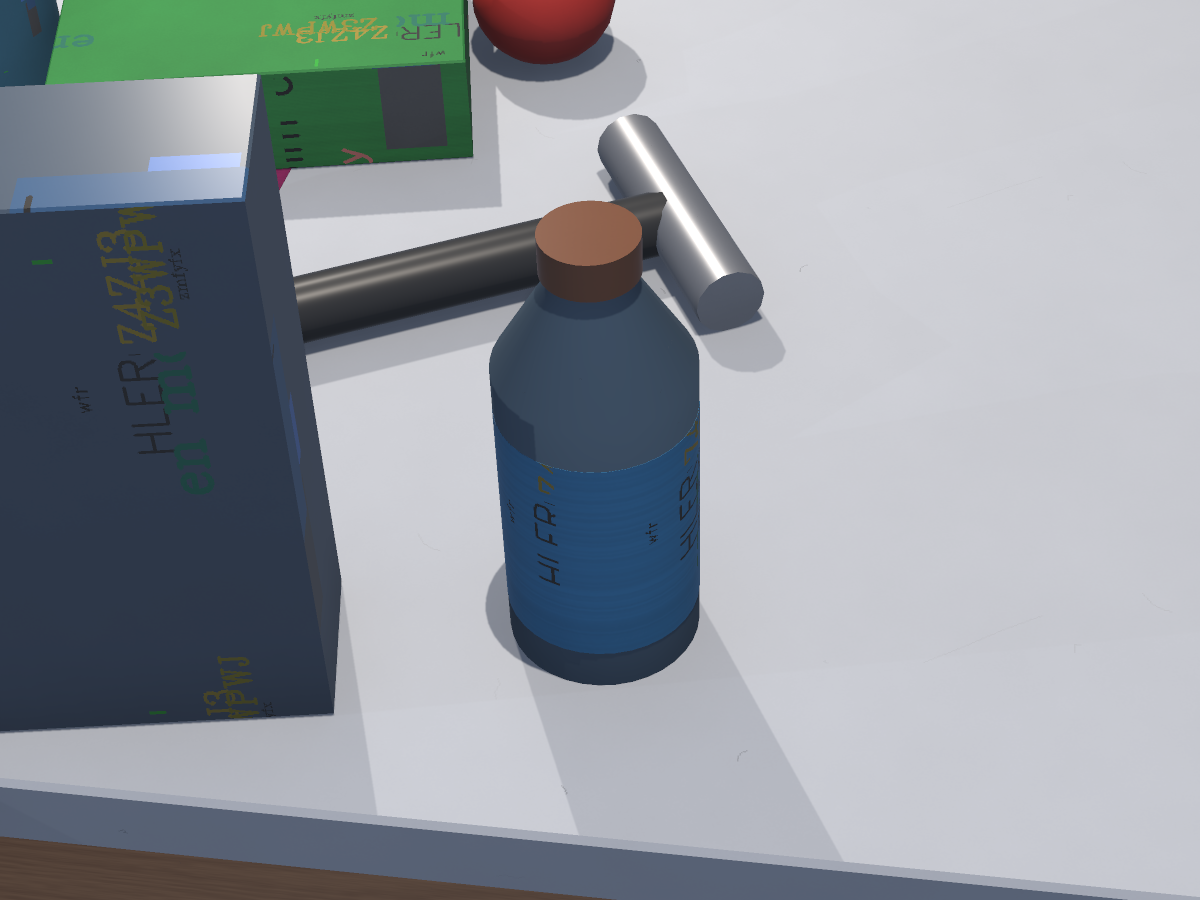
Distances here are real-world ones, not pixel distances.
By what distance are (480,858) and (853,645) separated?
13.9 centimetres

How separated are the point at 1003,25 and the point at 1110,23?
4.7 centimetres

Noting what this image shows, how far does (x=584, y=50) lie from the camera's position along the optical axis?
949 millimetres

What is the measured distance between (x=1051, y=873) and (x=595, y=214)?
23.2 cm

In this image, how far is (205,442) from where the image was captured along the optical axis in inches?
24.15

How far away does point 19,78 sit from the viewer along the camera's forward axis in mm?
917

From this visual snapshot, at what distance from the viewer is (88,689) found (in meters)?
0.681

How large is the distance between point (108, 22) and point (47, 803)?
36.6 cm

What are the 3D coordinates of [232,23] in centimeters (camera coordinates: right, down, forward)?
(-15.1, -17.5, 90.6)

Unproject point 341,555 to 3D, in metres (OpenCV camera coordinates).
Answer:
(-0.087, 0.036, 0.746)

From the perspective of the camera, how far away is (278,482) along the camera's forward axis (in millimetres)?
625

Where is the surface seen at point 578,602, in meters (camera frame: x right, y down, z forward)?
(-0.007, 0.047, 0.675)

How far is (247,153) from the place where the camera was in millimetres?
572

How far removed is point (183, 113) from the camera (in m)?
0.587

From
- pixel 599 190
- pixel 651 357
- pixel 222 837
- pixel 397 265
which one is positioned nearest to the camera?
pixel 651 357

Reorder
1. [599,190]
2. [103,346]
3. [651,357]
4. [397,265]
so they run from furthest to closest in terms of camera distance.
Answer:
[599,190]
[397,265]
[651,357]
[103,346]

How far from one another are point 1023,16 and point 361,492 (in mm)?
401

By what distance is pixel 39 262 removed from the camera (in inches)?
22.38

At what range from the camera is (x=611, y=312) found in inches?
24.39

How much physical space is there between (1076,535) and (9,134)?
0.372 meters

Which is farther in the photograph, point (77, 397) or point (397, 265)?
point (397, 265)

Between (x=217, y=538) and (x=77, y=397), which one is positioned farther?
(x=217, y=538)
